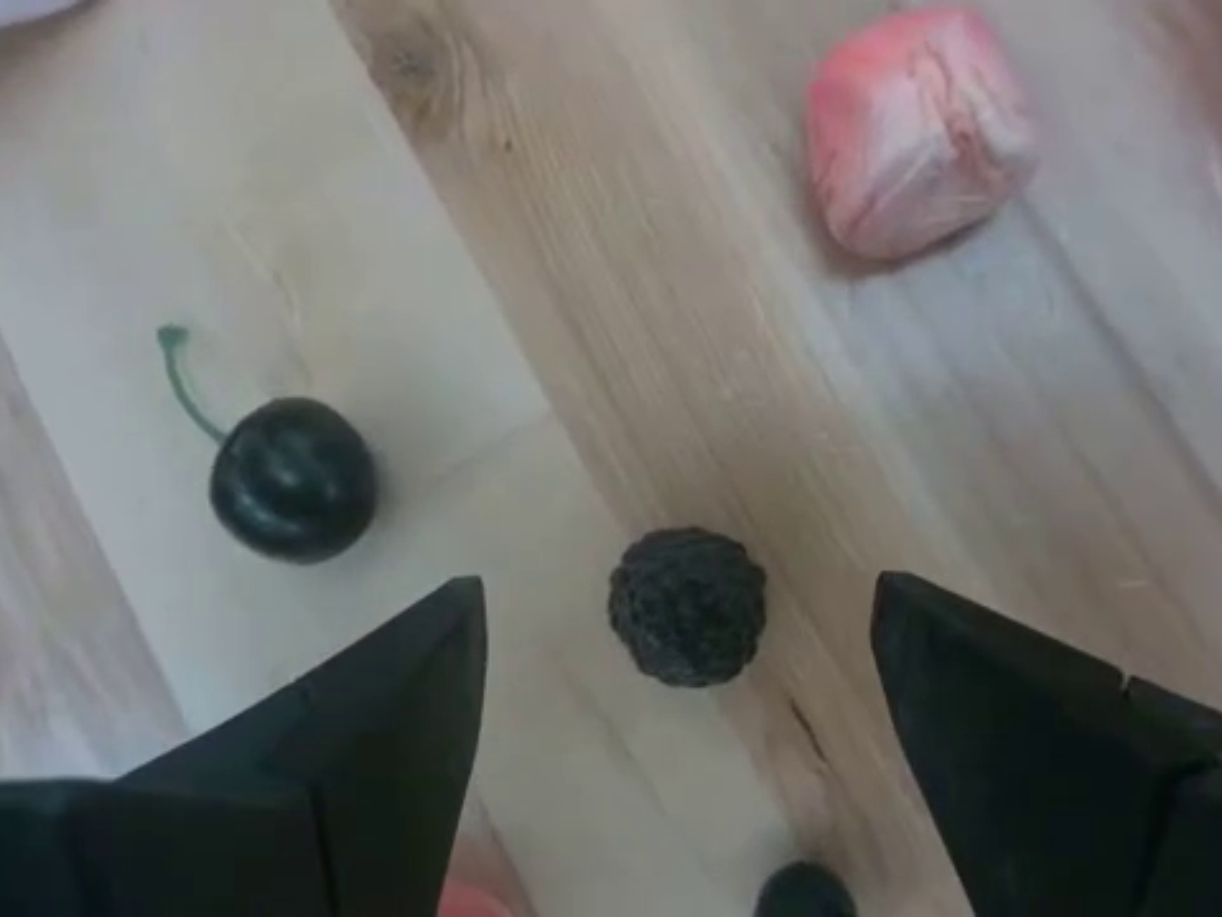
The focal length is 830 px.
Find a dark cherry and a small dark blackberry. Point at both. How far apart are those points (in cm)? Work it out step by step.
Dark cherry: at (296, 477), depth ≈ 12.4 cm
Small dark blackberry: at (688, 607), depth ≈ 11.7 cm
Difference across the image ≈ 6.1 cm
Depth difference = 12.4 - 11.7 = 0.7 cm
Total distance = √(difference across the image² + depth difference²) = √(6.1² + 0.7²) = 6.1 cm
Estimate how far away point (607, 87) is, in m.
0.131
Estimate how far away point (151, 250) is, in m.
0.148
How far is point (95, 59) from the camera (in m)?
0.150
